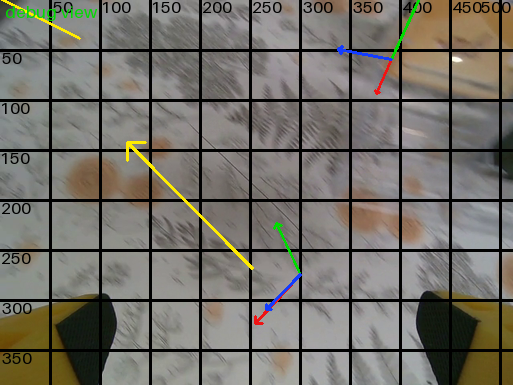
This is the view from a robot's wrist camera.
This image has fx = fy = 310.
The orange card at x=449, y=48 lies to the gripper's right.
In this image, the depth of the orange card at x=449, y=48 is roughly 20.6cm.
